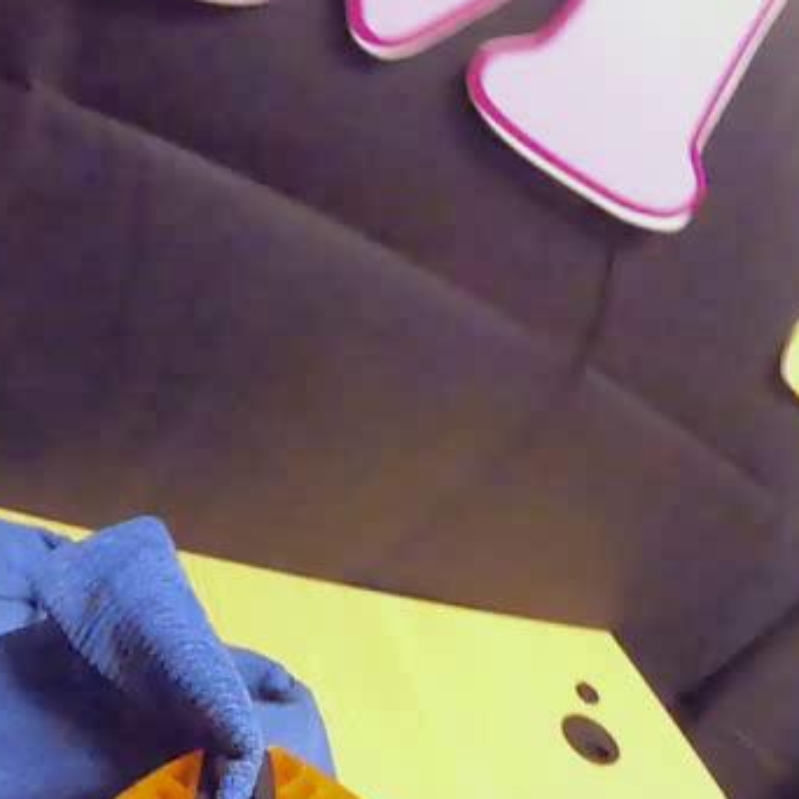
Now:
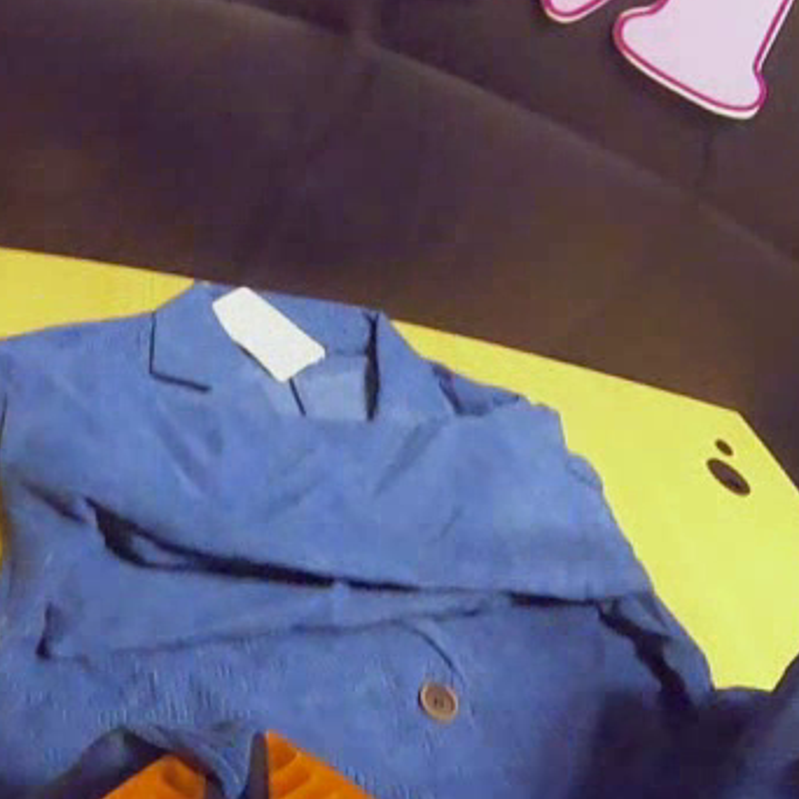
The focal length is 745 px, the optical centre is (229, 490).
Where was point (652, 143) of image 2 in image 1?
[518, 268]
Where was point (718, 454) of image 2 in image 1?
[579, 705]
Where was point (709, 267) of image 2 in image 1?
[596, 459]
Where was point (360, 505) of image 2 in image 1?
out of view
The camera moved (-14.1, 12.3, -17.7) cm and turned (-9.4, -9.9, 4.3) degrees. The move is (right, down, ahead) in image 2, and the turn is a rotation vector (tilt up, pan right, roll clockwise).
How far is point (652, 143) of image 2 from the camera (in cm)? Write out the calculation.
Match in image 1: (518, 268)
Lens distortion: too large to triangulate
Depth ≈ 46.0 cm
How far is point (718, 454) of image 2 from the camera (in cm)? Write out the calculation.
Match in image 1: (579, 705)
Lens distortion: too large to triangulate
Depth ≈ 62.5 cm
